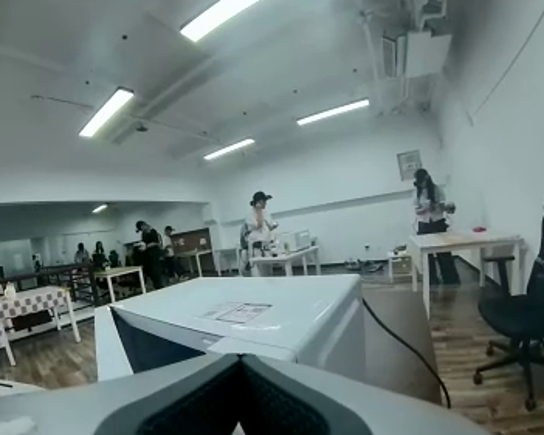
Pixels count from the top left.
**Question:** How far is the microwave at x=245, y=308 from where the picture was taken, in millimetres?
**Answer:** 298 millimetres

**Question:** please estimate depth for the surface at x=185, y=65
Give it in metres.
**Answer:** 2.887 metres

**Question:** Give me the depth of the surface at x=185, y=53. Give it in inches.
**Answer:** 105.4 inches

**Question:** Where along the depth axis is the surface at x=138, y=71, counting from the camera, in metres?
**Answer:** 2.741 metres

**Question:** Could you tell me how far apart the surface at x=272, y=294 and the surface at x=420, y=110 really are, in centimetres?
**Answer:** 554.5 centimetres

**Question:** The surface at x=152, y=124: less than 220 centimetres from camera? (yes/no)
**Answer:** No

